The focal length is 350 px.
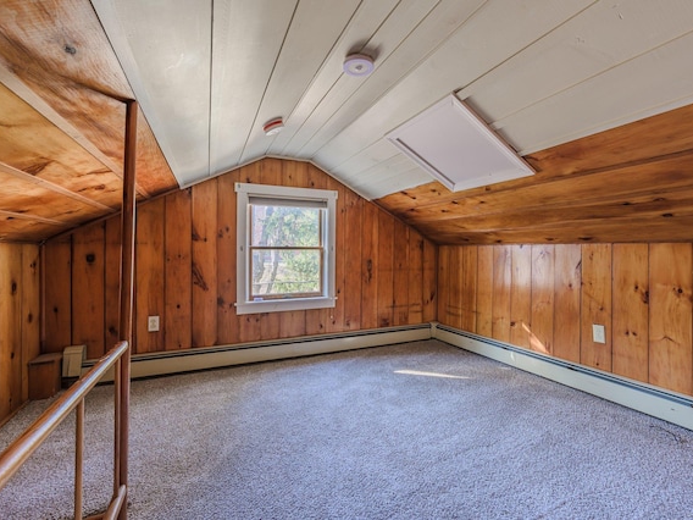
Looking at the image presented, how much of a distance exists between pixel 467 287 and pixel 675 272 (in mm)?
1746

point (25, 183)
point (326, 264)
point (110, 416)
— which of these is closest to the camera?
point (25, 183)

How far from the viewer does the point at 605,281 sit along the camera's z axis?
96.1 inches

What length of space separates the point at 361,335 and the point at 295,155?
1.89 meters

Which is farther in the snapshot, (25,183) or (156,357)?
(156,357)

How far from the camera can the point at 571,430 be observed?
1949mm

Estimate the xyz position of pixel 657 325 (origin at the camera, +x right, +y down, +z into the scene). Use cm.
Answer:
(200, 42, 217)

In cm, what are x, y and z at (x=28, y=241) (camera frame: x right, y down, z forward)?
(-207, -12, 236)

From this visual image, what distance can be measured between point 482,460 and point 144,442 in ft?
5.73

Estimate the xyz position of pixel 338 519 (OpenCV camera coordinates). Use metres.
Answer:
(-0.03, 0.99, 1.33)

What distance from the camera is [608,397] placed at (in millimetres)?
2346

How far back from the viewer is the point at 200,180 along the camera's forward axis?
9.61 feet

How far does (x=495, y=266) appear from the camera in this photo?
334 centimetres

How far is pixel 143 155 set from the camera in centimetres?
178

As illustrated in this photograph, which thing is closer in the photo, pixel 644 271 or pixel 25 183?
pixel 25 183

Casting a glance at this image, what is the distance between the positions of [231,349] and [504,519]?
2.40 m

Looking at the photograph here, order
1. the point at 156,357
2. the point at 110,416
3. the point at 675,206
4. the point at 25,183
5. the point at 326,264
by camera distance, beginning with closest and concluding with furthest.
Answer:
the point at 25,183 → the point at 675,206 → the point at 110,416 → the point at 156,357 → the point at 326,264

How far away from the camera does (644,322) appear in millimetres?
2228

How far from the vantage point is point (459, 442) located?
1.85m

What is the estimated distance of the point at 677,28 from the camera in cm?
101

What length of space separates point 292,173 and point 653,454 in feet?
10.3

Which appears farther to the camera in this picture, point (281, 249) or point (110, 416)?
point (281, 249)

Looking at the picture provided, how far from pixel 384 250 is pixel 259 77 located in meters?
2.55
